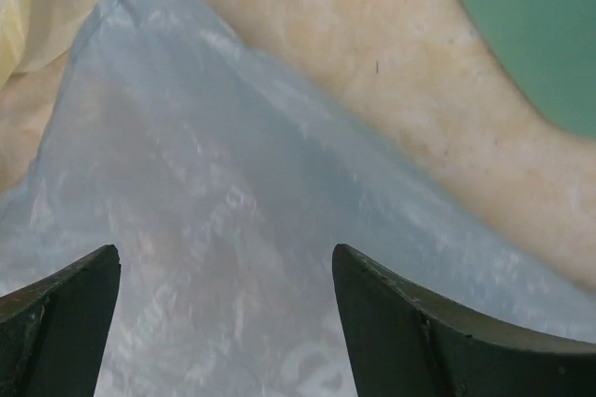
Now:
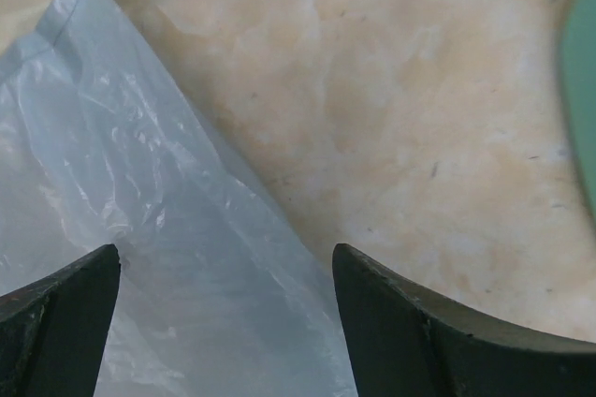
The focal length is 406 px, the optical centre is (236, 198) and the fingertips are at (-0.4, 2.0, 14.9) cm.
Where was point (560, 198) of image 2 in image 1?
[481, 67]
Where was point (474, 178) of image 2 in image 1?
[410, 67]
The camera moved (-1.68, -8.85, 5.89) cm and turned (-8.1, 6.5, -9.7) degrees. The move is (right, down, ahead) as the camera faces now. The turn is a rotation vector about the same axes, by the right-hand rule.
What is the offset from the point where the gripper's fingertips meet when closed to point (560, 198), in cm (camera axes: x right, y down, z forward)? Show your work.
Match in image 1: (481, 67)
Lens distortion: small
Without the rotation = (481, 67) rotated by (8.1, -6.5, 9.7) degrees = (455, 51)
Shift in y = 51 - 198 = -147 px
Pixels from centre = 51 - 198 = -147 px
Depth = (focal length × move down - pixels from centre × move ahead) / shift = (406 × (-8.85) - (-147) × 5.89) / (-147) = (-3593.1 - (-865.83)) / (-147) = -2727.27 / (-147) = 18.6 cm
Right of the camera ≈ 15.1 cm
Down from the camera ≈ 0.0 cm
From the fingertips = (right, down, depth) - fingertips = (15.1, 0.0, 18.6) - (-0.4, 2.0, 14.9) = (15.5, -2.0, 3.7) cm
Between the fingers? no
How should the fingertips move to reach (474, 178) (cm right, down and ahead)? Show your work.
Match in image 1: (410, 67)
Lens distortion: small
Without the rotation = (410, 67) rotated by (8.1, -6.5, 9.7) degrees = (389, 36)
Shift in y = 36 - 178 = -142 px
Pixels from centre = 36 - 198 = -162 px
Depth = (focal length × move down - pixels from centre × move ahead) / shift = (406 × (-8.85) - (-162) × 5.89) / (-142) = (-3593.1 - (-954.18)) / (-142) = -2638.92 / (-142) = 18.6 cm
Right of the camera ≈ 11.1 cm
Down from the camera ≈ -0.9 cm
From the fingertips = (right, down, depth) - fingertips = (11.1, -0.9, 18.6) - (-0.4, 2.0, 14.9) = (11.5, -2.9, 3.7) cm
Between the fingers? no
